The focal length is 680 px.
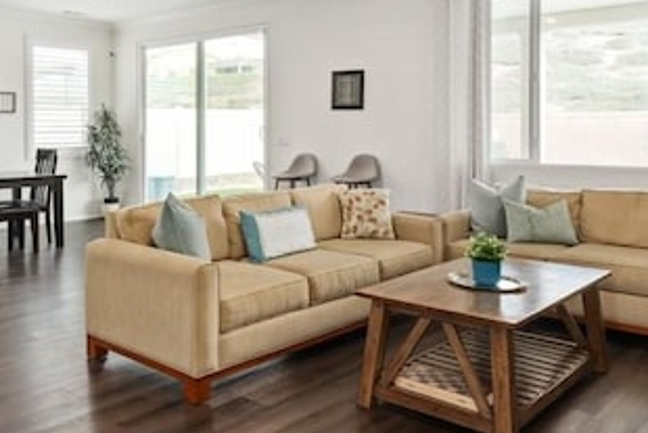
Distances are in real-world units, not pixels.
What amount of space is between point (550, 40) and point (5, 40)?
617cm

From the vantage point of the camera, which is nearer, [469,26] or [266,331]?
[266,331]

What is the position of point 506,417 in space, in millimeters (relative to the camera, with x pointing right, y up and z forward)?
(688, -755, 2823)

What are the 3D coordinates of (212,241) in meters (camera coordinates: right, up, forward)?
(-0.68, -0.14, 4.11)

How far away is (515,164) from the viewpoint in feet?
19.1

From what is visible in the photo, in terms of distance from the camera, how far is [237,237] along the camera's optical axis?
4268 millimetres

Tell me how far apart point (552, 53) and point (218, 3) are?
3.87 m

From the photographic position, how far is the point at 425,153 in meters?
6.28

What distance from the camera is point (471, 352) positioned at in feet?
12.2

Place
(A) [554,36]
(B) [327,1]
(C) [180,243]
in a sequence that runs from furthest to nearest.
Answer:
(B) [327,1], (A) [554,36], (C) [180,243]

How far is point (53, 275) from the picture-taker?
18.5 ft

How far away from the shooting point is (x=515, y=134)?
5.82 m

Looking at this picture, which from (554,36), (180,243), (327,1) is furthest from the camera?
(327,1)

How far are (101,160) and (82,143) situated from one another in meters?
0.40

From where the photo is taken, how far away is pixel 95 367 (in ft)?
11.8

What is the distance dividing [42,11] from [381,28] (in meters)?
4.40

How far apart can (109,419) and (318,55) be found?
4755 mm

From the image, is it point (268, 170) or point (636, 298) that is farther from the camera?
point (268, 170)

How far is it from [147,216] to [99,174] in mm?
5699

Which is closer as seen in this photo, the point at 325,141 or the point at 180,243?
the point at 180,243

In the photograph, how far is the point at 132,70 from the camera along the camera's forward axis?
891 cm

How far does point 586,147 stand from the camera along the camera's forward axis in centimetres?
555

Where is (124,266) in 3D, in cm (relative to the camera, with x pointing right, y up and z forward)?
(-102, -25, 344)
